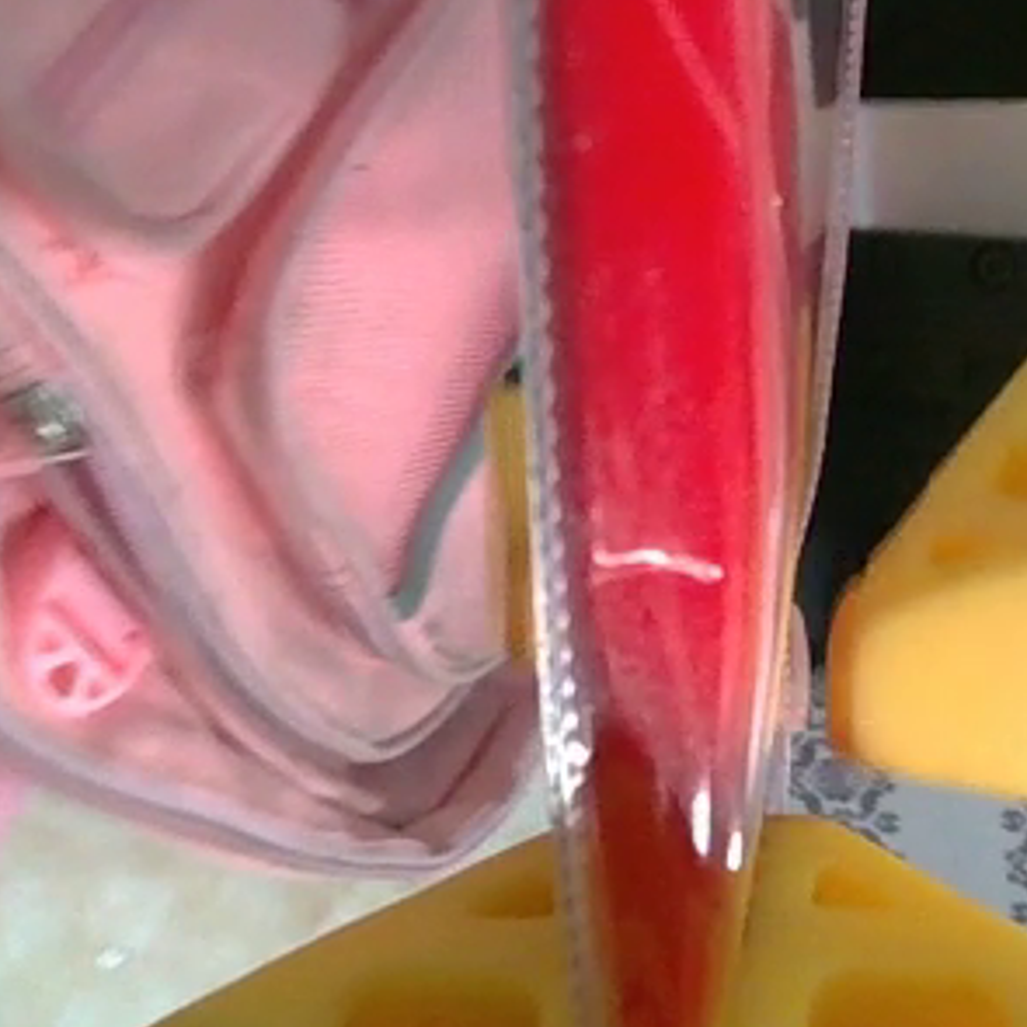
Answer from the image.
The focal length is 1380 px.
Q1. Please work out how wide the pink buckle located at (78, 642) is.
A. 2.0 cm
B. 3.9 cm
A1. A

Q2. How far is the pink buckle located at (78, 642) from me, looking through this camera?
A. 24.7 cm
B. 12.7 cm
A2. A

